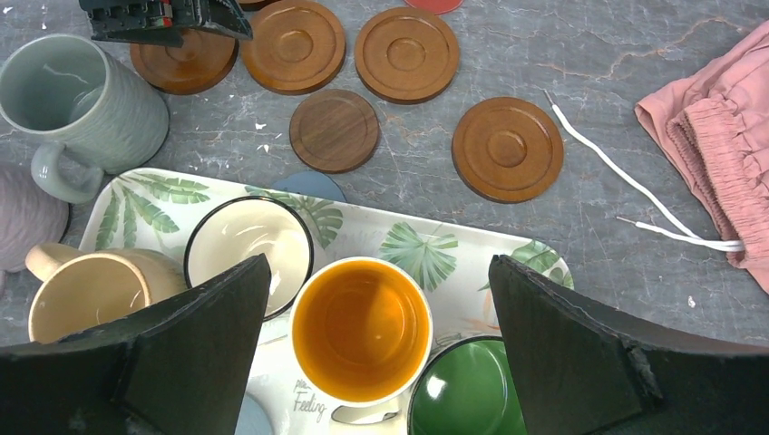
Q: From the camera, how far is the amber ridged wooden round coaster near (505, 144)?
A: Its depth is about 39.1 cm.
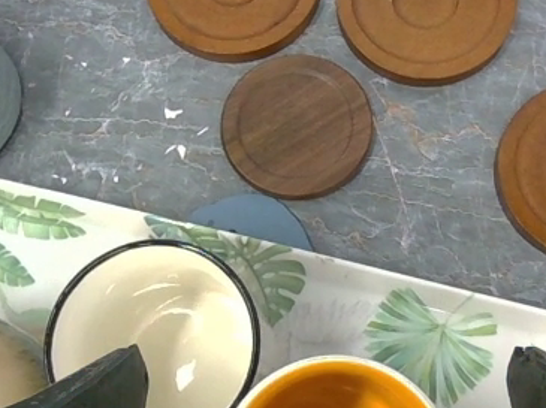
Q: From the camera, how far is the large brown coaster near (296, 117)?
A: Its depth is about 38.3 cm.
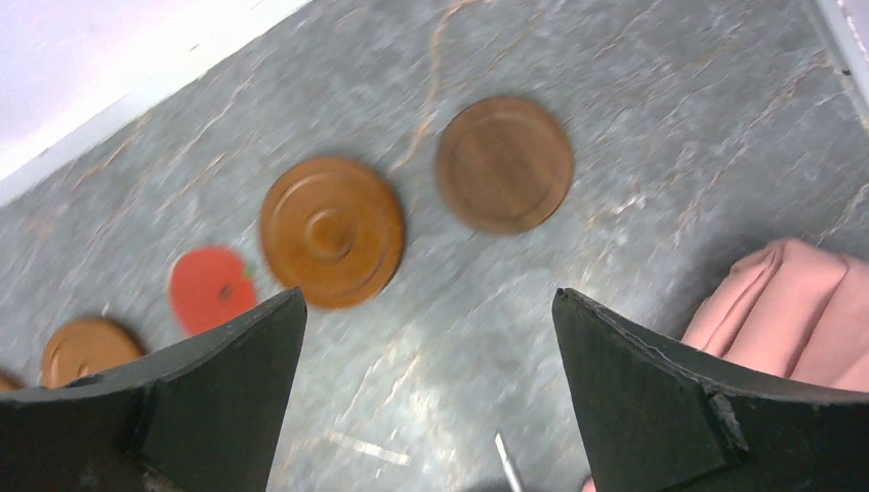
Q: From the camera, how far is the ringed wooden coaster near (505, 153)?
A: Its depth is about 29.0 cm.
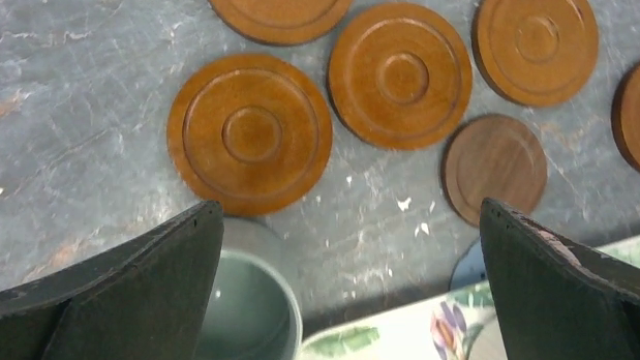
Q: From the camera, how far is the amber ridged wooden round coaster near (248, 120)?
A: Its depth is about 30.5 cm.
